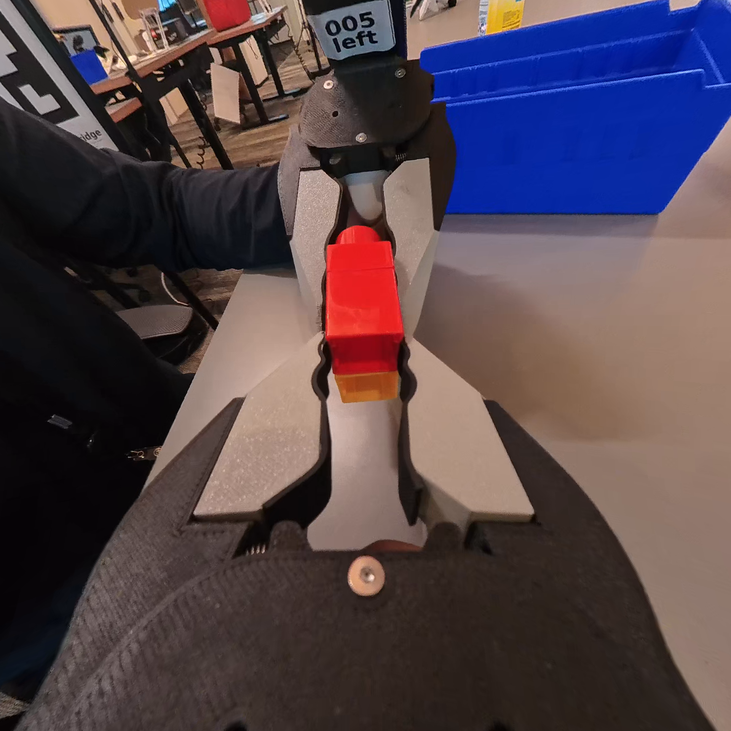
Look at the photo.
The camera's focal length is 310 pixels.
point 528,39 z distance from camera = 13.6 inches
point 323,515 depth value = 7.3 inches
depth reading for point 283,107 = 146.6 inches
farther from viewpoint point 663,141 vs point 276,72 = point 276,72
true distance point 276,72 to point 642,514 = 203.9 inches
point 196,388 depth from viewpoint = 10.6 inches
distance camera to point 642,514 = 6.0 inches
